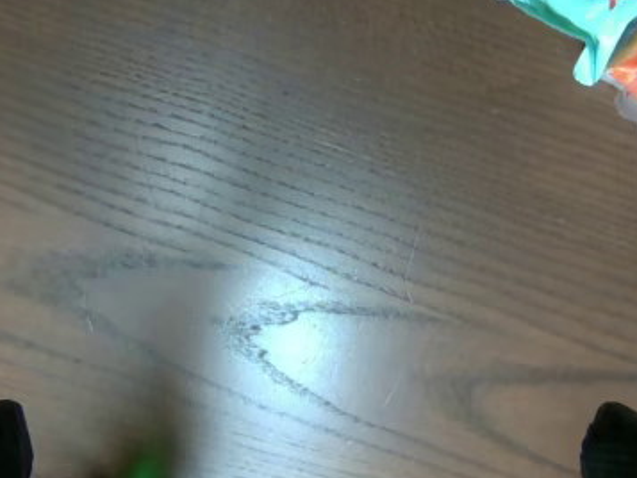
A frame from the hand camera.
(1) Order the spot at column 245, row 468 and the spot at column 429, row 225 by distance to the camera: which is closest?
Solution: The spot at column 429, row 225
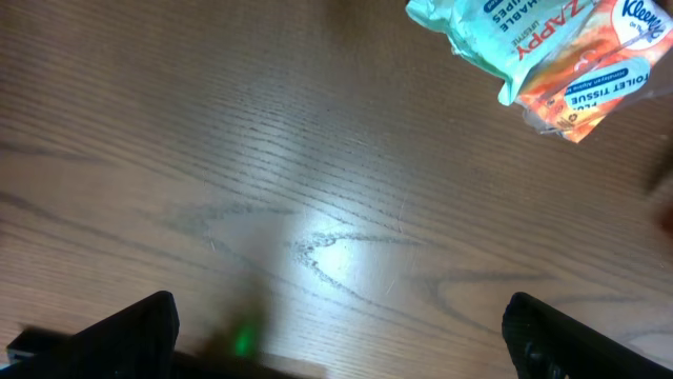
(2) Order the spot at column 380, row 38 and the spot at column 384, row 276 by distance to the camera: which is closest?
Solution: The spot at column 380, row 38
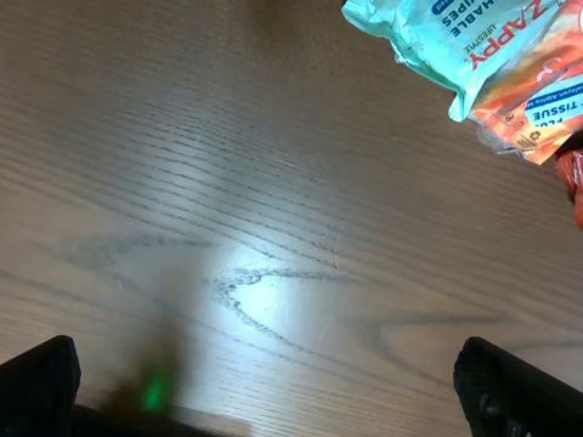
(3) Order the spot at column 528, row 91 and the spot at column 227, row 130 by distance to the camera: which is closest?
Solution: The spot at column 528, row 91
